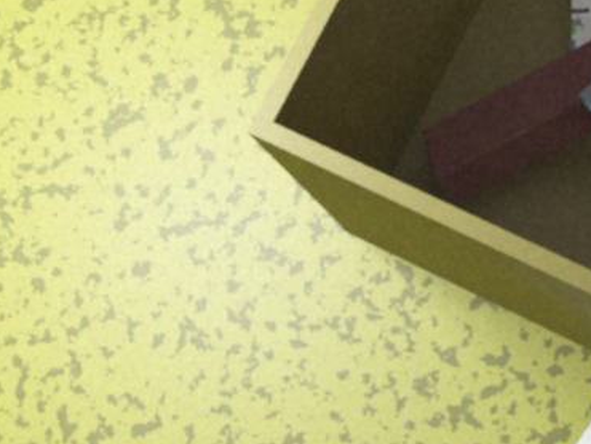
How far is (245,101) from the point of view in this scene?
3.092ft

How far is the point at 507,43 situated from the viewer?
2.959 ft

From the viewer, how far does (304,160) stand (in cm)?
69.1

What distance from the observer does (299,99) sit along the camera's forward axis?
28.05 inches

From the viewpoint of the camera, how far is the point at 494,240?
2.142 feet

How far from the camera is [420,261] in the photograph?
0.848m

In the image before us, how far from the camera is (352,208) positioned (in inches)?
30.47
